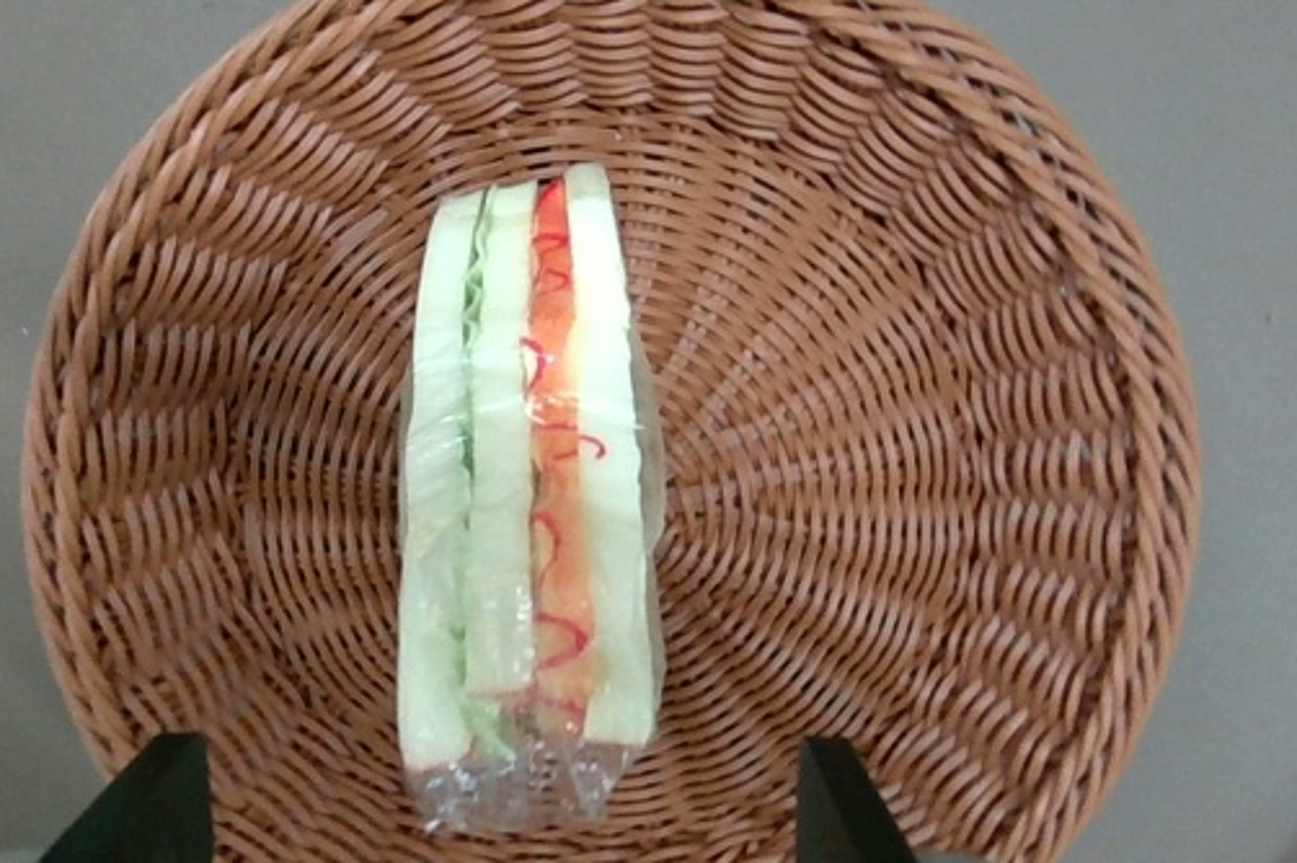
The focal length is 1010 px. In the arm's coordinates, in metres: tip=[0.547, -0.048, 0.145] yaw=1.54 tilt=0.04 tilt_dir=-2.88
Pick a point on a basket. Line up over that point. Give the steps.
Basket: pixel (908, 334)
Going straight down, the gripper lands at: (518, 717)
Offset right in the picture ≈ 0.103 m
Offset up in the picture ≈ 0.061 m
Picture right, in the arm's axes = (cos(yaw), sin(yaw)) = (cos(1.54), sin(1.54)) = (0.031, 1.000)
Picture up, in the arm's axes = (-sin(yaw), cos(yaw)) = (-1.000, 0.031)
Move = offset right · picture right + offset up · picture up = 0.103 · (0.031, 1.000) + 0.061 · (-1.000, 0.031) = (-0.058, 0.105) m
Target = tip + move = (0.547, -0.048) + (-0.058, 0.105) = (0.489, 0.057) m
Distance to move = √((-0.058)² + 0.105²) = 0.120 m
Already lined up (within 0.02 m)? 0.120 ≥ 0.02, so no
